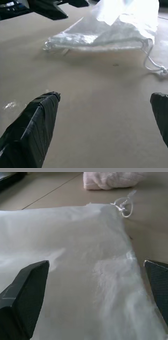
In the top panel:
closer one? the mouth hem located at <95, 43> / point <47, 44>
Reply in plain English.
The closer one is the mouth hem located at <95, 43>.

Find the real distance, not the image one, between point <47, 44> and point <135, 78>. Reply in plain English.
Approximately 7.6 in.

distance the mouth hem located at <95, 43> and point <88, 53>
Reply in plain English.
approx 0.8 in

